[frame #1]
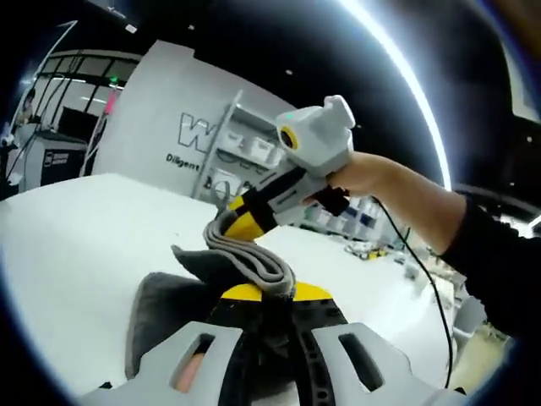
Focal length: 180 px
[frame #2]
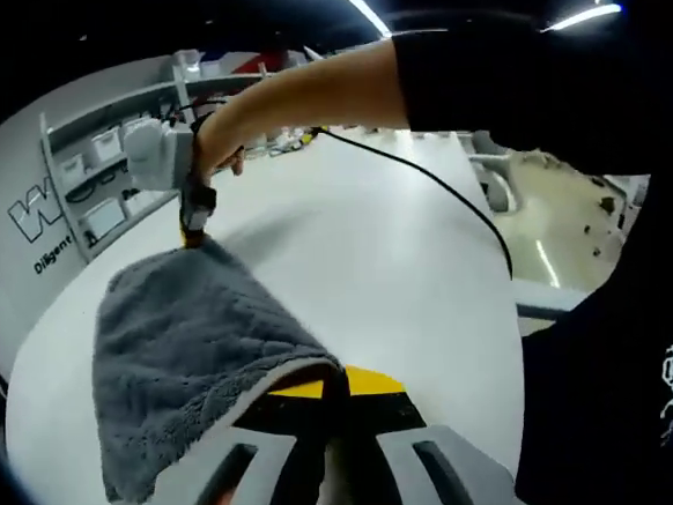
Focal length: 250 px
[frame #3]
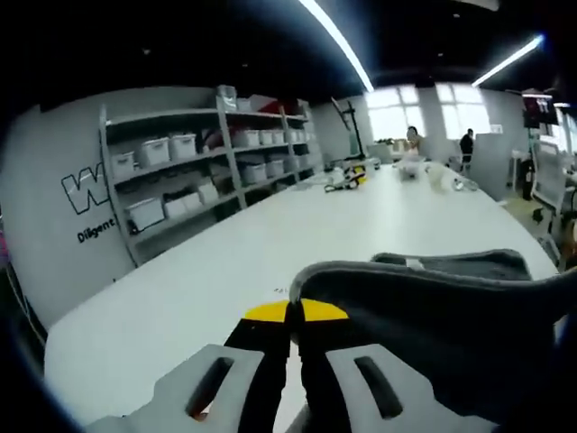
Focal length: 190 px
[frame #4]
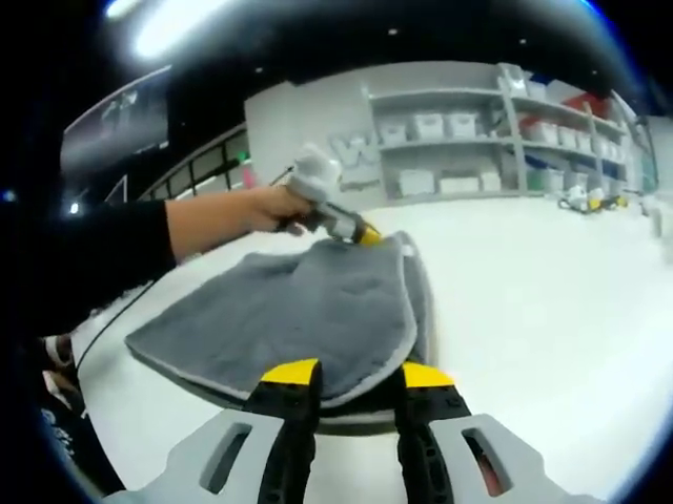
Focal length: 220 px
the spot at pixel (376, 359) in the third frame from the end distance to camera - 13 cm
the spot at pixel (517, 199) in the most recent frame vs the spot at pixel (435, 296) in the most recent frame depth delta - 59 cm
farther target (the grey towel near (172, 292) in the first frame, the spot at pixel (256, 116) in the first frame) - The spot at pixel (256, 116) in the first frame
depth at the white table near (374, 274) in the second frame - 19 cm
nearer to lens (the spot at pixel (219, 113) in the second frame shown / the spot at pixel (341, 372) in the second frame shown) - The spot at pixel (341, 372) in the second frame shown
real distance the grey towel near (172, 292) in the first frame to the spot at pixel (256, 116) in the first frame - 229 cm
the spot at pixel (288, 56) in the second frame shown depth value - 359 cm
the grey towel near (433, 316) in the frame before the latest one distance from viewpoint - 9 cm
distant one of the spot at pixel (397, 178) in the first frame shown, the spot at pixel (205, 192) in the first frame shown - The spot at pixel (205, 192) in the first frame shown
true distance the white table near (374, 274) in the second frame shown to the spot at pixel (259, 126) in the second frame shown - 17 cm
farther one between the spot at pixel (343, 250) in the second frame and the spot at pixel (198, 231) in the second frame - The spot at pixel (198, 231) in the second frame
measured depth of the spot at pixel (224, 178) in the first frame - 233 cm
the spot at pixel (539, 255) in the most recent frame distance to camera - 23 cm
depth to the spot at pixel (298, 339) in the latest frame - 16 cm
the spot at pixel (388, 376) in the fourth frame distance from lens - 10 cm
